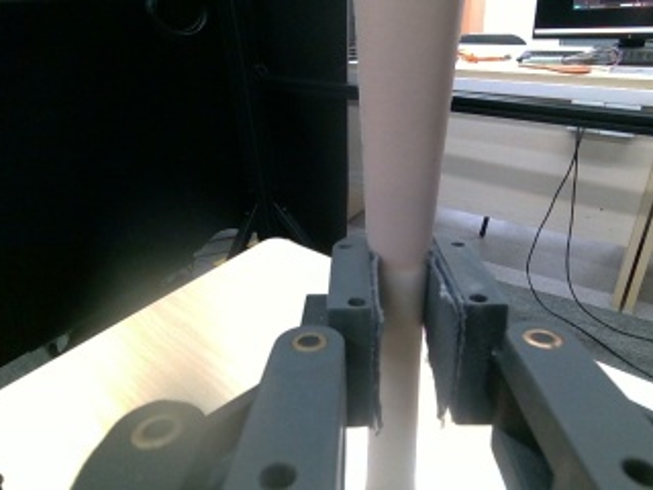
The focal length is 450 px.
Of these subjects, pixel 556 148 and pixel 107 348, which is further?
pixel 556 148

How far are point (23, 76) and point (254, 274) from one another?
87.2 cm

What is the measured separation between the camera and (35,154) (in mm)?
1148

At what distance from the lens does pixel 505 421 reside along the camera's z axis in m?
0.074

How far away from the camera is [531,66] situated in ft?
4.336

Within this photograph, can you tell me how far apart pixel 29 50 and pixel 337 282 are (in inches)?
50.76

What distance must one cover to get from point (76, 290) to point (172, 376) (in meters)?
1.030

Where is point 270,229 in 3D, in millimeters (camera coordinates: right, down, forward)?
(-213, -59, 1739)

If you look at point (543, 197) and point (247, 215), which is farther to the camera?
point (247, 215)

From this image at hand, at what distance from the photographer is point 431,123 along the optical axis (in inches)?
2.98

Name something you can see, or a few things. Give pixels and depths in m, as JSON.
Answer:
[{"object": "pale handle", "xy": [407, 123], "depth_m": 0.075}]

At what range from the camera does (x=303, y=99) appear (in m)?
1.496

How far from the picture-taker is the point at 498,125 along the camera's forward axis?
1.414 meters

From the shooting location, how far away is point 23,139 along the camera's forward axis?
44.12 inches

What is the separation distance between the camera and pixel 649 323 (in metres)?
1.373

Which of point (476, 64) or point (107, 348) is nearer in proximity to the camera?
point (107, 348)

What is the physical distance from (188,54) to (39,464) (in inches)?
48.89

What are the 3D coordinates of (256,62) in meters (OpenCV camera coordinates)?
(-0.225, -0.591, 1.450)
